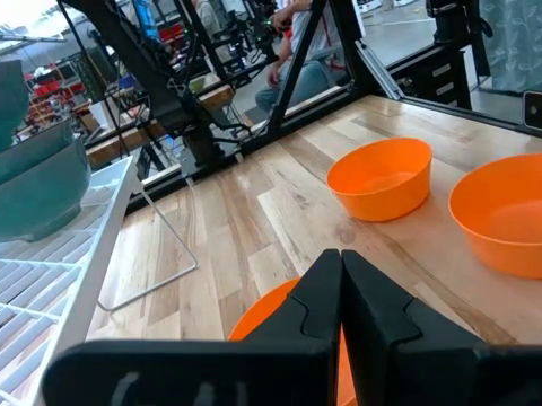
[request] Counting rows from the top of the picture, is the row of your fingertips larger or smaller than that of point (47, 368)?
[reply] smaller
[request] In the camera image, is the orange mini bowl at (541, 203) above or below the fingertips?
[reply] above
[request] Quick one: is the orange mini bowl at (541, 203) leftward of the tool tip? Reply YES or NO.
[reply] NO
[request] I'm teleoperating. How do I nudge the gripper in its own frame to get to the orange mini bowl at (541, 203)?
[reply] 19.5 centimetres right / 5.4 centimetres down / 21.2 centimetres forward
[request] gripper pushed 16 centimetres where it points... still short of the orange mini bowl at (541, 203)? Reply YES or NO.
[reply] YES
